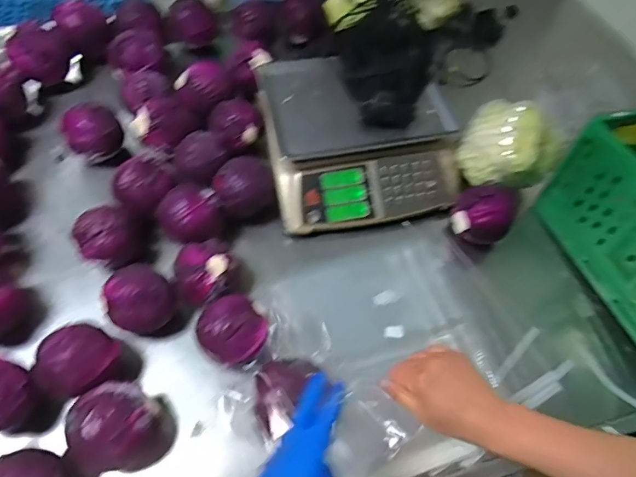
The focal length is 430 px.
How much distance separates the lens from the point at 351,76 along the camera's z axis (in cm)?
71.1

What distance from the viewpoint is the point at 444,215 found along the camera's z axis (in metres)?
0.722

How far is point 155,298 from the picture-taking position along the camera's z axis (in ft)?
1.920

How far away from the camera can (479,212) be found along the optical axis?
650 millimetres

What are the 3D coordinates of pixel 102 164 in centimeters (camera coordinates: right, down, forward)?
(-38.7, -13.3, 77.0)

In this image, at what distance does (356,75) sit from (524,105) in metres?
0.260

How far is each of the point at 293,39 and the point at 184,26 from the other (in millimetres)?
216

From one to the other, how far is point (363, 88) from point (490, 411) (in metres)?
0.518

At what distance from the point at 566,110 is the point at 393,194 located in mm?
327

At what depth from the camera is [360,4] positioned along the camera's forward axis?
2.751 feet

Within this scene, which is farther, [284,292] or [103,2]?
[103,2]

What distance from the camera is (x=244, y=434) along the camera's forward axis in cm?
59.0

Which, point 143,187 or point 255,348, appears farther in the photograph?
point 143,187

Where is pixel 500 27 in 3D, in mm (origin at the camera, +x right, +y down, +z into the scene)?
(346, -399, 813)

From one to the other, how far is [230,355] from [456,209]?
0.406 metres

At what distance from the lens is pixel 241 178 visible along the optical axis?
67.2 cm

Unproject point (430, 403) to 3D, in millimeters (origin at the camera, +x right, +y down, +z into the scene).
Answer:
(113, 167, 433)

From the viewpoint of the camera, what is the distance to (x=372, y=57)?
72.4cm

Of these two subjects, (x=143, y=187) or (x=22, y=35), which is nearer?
(x=143, y=187)

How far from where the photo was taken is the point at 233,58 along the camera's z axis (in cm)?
79.4

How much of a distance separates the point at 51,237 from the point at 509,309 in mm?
718

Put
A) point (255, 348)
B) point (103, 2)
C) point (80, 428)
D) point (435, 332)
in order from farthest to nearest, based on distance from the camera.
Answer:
point (103, 2) → point (435, 332) → point (255, 348) → point (80, 428)

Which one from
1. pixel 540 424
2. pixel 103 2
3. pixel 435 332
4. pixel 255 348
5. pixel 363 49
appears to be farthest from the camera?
pixel 103 2
